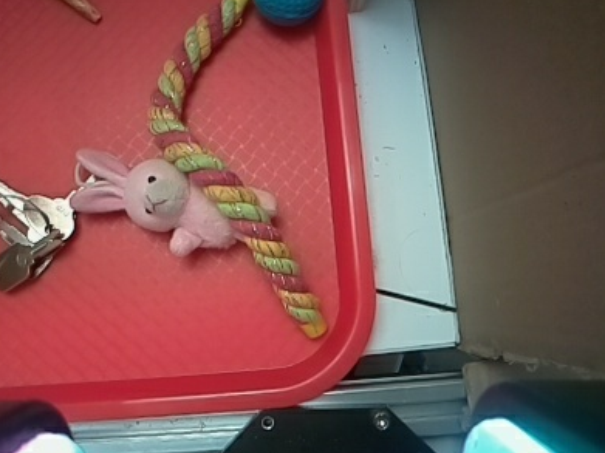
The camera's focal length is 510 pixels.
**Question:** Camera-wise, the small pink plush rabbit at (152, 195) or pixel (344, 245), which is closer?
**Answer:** the small pink plush rabbit at (152, 195)

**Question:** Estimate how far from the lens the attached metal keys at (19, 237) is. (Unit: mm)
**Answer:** about 280 millimeters

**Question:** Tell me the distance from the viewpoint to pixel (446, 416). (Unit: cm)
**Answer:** about 29.2 centimeters

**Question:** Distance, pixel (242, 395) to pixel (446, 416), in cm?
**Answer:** about 11.8 centimeters

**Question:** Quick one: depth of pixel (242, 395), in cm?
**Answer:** about 27.2 centimeters

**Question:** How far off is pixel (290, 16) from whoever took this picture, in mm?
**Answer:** about 293 millimeters

